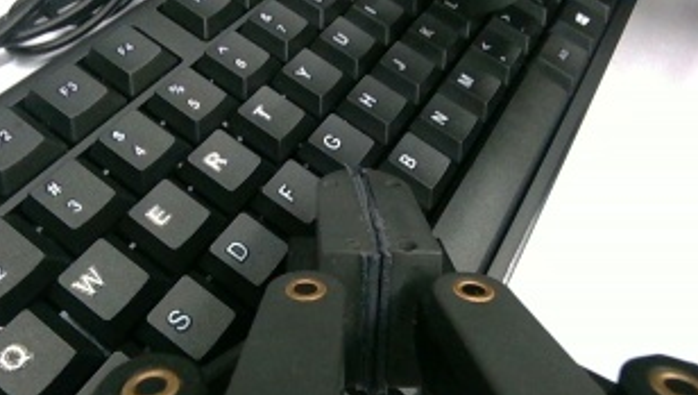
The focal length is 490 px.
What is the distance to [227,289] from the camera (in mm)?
106

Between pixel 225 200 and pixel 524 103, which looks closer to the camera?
pixel 225 200

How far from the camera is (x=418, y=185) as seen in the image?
0.129 metres

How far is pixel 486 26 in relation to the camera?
0.556 feet

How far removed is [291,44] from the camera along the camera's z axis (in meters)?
0.142

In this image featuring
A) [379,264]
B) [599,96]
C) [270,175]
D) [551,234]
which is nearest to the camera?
[379,264]

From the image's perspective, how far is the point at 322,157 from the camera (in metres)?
0.126

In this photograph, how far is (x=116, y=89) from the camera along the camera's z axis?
12.5 centimetres

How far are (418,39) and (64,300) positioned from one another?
12.2cm

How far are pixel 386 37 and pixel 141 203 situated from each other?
91 mm

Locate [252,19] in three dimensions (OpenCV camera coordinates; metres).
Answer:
(-0.028, -0.052, 0.141)

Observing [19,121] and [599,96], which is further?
[599,96]

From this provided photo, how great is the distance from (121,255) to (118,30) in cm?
6.5

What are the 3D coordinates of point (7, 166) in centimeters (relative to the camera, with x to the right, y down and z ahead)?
(-7.5, -0.7, 10.3)

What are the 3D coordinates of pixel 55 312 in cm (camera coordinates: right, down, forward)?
(-6.0, 2.3, 9.6)

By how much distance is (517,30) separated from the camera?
170mm

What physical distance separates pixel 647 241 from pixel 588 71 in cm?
6.0

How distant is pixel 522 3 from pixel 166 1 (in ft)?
0.401

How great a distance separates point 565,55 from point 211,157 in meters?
0.125

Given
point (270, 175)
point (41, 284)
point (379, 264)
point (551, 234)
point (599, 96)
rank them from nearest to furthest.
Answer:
point (379, 264) → point (41, 284) → point (270, 175) → point (551, 234) → point (599, 96)

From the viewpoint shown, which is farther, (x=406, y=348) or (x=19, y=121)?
(x=19, y=121)

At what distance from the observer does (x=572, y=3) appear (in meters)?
0.185

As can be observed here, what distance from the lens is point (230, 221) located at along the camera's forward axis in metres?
0.115
